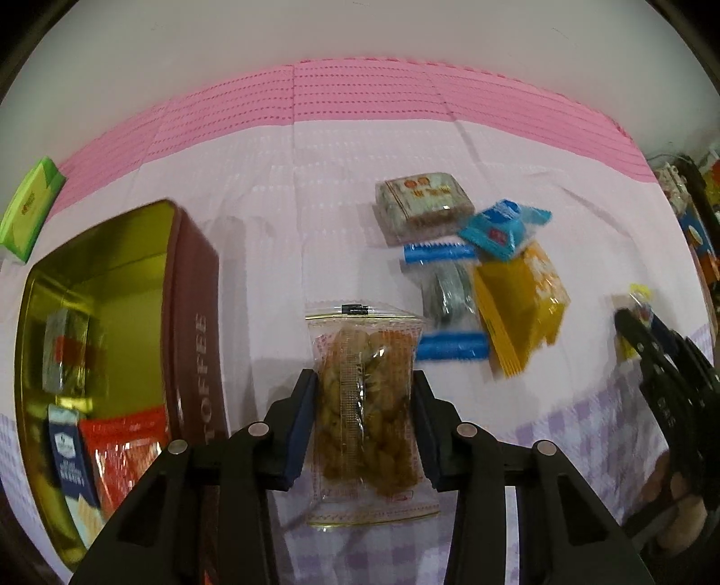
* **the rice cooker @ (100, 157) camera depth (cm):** not found
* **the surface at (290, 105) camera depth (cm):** 20.4
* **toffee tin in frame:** yes
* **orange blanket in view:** no
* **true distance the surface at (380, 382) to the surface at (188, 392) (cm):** 7.8
